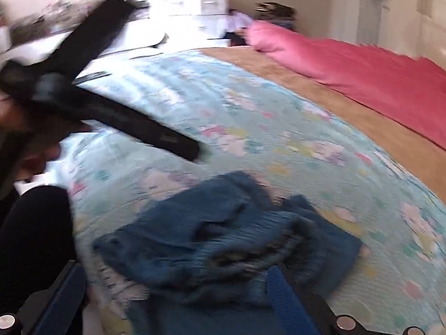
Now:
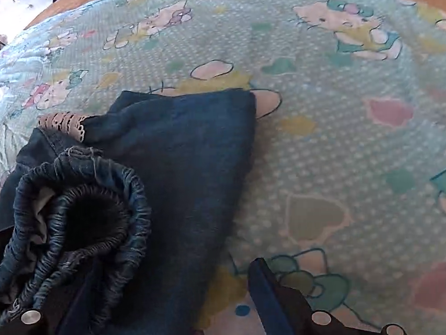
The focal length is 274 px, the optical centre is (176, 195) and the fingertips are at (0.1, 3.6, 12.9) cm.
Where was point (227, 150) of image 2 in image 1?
[343, 265]
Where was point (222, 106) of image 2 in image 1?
[348, 243]
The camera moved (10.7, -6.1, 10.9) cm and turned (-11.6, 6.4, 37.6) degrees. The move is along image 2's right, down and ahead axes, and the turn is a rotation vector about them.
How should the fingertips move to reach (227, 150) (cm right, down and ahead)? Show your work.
In image 1: (343, 265)
Lens distortion: too large to triangulate
Depth by eye ~ 13.7 cm
Right of the camera = (x - centre x) * depth / focal length = (227 - 176) * 13.7 / 274 = 2.5 cm
Down from the camera = (y - centre y) * depth / focal length = (150 - 195) * 13.7 / 274 = -2.2 cm
Offset = (right, down, depth) - fingertips = (2.5, -2.2, 13.7) - (0.1, 3.6, 12.9) = (2.4, -5.8, 0.8) cm
Would closing now pinch that exact spot? no
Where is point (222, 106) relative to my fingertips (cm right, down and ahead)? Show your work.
In image 1: (348, 243)
Lens distortion: too large to triangulate
Depth by eye ~ 14.8 cm
Right of the camera ~ 2.6 cm
Down from the camera ~ -5.0 cm
Offset = (right, down, depth) - fingertips = (2.6, -5.0, 14.8) - (0.1, 3.6, 12.9) = (2.5, -8.6, 1.9) cm
Would closing now pinch that exact spot? no
